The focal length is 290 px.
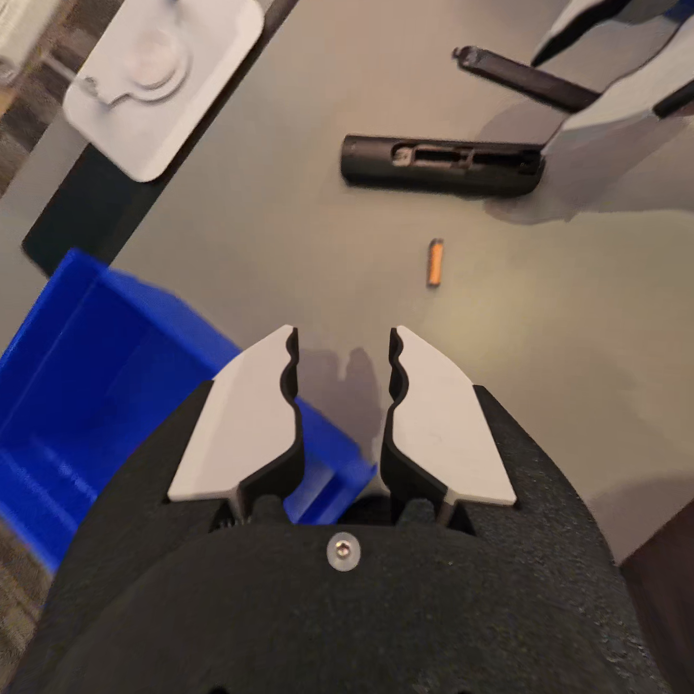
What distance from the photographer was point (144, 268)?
0.331 metres

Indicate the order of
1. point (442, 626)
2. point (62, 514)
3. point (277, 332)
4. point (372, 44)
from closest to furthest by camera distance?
1. point (442, 626)
2. point (277, 332)
3. point (62, 514)
4. point (372, 44)

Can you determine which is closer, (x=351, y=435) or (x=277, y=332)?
(x=277, y=332)

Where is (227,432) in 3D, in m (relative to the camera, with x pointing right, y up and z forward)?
(-0.031, -0.022, 0.075)

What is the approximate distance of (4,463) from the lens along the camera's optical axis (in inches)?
10.29

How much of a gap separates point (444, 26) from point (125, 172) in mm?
363

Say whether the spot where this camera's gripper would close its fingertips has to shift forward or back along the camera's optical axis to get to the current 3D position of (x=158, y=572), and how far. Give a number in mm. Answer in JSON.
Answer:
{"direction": "back", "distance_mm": 98}

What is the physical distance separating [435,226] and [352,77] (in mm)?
173

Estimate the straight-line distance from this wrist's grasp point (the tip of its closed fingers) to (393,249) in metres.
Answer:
0.172

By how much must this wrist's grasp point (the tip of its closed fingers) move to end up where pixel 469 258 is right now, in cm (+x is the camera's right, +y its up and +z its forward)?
(11.6, 7.5, 12.9)

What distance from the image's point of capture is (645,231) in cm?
24.9

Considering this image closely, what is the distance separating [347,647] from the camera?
4.0 cm

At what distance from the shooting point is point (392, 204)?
0.934ft

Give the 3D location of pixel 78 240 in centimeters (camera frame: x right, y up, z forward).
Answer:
(-31.8, 12.7, 34.5)

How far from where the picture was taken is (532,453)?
0.236 ft

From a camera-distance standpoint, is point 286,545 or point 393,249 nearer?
point 286,545

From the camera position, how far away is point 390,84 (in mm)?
285

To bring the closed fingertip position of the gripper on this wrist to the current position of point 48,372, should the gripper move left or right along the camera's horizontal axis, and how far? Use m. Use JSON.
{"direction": "left", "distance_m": 0.272}

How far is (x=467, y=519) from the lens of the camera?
0.059 m

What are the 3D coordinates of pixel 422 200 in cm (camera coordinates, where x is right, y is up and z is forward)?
(7.2, 14.1, 28.0)

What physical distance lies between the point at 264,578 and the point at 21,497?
34.8 centimetres

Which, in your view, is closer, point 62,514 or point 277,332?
point 277,332

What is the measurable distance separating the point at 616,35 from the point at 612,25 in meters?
0.010

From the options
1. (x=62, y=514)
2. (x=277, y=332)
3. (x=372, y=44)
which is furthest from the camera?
(x=372, y=44)

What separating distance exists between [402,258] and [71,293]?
11.25 inches

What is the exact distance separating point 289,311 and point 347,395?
0.105m

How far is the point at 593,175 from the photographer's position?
255 millimetres
